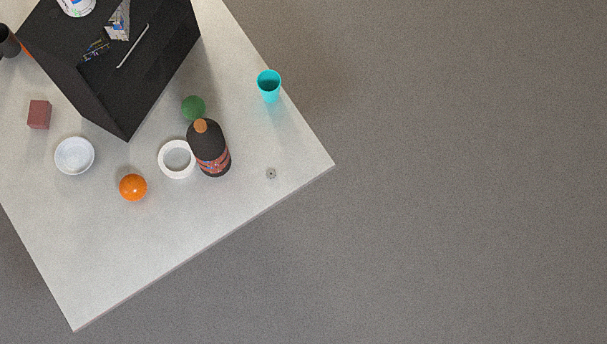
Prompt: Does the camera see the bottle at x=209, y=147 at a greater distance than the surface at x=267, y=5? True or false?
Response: False.

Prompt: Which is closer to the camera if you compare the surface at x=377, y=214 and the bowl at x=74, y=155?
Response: The bowl at x=74, y=155.

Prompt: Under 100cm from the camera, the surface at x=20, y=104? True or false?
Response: False.

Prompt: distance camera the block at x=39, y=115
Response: About 216cm.

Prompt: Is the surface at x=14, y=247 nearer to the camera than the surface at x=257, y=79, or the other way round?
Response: The surface at x=257, y=79.

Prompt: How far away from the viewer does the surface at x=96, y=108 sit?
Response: About 196cm.

